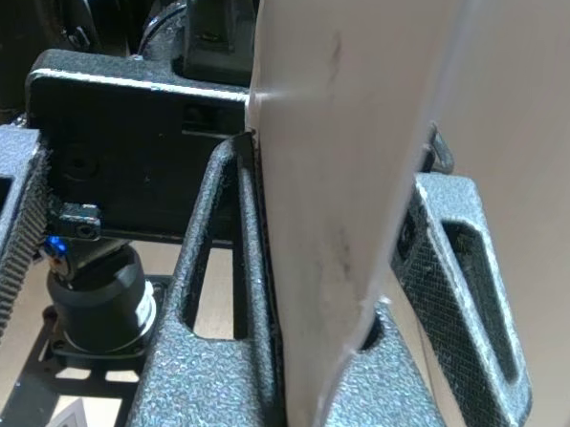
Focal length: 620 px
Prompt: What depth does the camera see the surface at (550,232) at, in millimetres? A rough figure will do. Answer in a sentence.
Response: I'd estimate 720 millimeters.

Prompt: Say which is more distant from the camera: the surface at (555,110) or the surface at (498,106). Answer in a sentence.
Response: The surface at (498,106) sits farther back.

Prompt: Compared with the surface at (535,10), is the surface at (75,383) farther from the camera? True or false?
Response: False

